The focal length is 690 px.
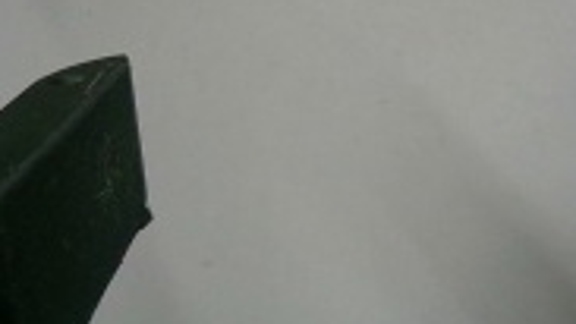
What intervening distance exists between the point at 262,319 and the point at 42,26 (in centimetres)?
14.4

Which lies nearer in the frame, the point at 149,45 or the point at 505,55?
the point at 505,55

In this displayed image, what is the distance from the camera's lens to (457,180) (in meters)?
0.162

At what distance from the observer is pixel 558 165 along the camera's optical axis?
0.155 meters

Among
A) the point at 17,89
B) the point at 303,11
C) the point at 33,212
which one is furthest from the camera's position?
the point at 17,89

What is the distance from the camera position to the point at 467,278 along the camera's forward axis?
0.150 m

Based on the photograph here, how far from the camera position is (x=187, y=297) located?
0.568 ft

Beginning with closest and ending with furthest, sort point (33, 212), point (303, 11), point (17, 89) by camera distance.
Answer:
point (33, 212) → point (303, 11) → point (17, 89)

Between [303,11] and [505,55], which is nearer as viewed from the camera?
[505,55]

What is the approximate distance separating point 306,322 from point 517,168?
61 mm

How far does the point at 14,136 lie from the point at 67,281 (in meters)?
0.017

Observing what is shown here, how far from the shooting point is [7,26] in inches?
10.03

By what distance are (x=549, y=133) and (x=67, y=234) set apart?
119mm

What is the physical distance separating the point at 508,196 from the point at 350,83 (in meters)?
0.056

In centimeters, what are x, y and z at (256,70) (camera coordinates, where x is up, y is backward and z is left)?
(2.7, -20.3, 0.9)

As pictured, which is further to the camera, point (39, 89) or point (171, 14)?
point (171, 14)

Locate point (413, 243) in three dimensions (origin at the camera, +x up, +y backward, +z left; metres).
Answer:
(-0.019, -0.159, -0.029)

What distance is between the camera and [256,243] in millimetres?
174

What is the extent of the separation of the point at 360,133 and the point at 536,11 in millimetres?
59

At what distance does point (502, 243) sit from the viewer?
151 millimetres

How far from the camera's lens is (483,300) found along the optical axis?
147 mm

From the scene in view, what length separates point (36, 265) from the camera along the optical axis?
0.074 meters

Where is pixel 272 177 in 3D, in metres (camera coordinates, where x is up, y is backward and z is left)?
(-0.004, -0.182, 0.004)
